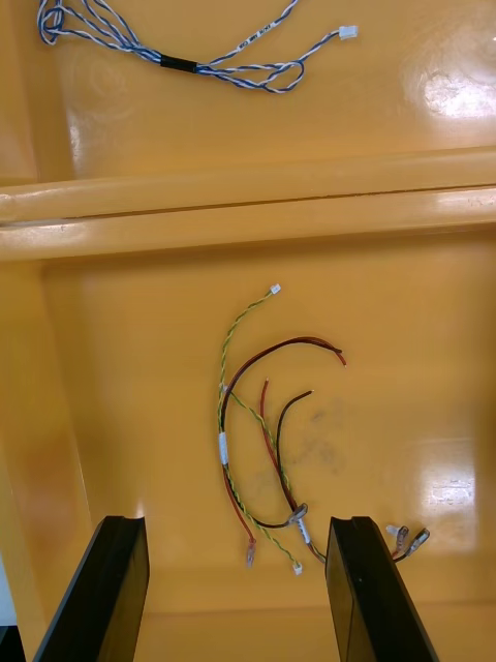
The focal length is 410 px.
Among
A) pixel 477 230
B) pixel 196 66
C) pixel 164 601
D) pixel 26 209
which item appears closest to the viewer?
pixel 26 209

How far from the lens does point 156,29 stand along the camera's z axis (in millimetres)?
212

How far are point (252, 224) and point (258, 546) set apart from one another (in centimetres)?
22.8

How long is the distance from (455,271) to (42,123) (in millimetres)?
250

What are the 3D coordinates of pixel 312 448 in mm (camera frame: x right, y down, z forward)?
(48, 77, 268)

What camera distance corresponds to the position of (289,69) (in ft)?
0.705

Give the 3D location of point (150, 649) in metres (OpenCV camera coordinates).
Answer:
(-0.062, 0.224, 0.283)

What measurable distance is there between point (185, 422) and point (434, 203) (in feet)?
0.619

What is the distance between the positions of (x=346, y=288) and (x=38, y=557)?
0.232 metres

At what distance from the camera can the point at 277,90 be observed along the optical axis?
0.714 ft

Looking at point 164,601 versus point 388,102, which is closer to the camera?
point 388,102

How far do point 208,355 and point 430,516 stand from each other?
0.189 meters

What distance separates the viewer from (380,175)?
0.552ft

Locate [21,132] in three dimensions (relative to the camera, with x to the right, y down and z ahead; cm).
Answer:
(-11.9, -10.8, 22.1)

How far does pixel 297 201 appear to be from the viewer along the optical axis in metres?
0.172

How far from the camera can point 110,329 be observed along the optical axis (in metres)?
0.252

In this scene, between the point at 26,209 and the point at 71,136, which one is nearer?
the point at 26,209

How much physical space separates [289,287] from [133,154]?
0.116m

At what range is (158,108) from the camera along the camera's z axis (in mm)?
221

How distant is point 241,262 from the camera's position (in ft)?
0.789

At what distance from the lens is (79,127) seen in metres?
0.225

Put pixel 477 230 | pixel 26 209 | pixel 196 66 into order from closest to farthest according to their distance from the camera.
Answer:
pixel 26 209
pixel 196 66
pixel 477 230

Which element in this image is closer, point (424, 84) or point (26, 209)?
point (26, 209)
